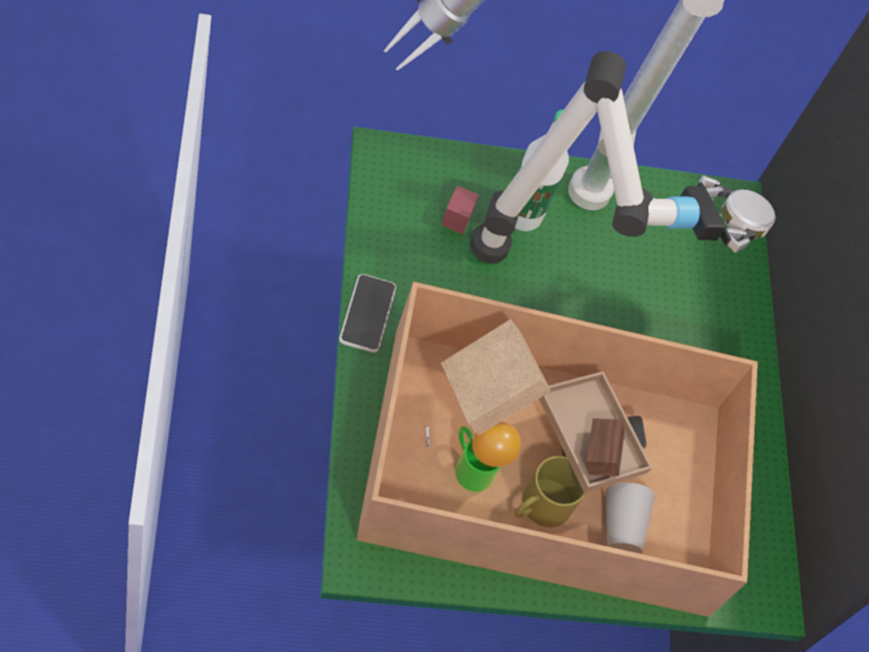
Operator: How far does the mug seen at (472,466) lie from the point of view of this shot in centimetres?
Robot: 244
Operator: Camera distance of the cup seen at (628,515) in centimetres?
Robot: 246
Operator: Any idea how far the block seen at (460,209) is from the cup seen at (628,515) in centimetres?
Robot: 64
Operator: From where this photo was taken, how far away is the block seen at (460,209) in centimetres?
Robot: 272
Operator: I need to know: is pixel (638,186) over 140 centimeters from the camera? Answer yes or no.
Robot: yes
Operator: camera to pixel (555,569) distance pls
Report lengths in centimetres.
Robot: 241
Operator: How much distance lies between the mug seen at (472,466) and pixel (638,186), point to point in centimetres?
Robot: 52
